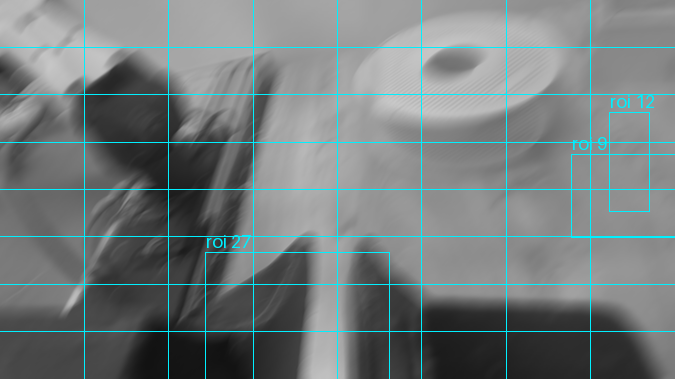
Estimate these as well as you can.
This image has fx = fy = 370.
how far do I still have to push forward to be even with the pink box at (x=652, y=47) 254 mm
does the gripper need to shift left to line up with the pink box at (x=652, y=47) No
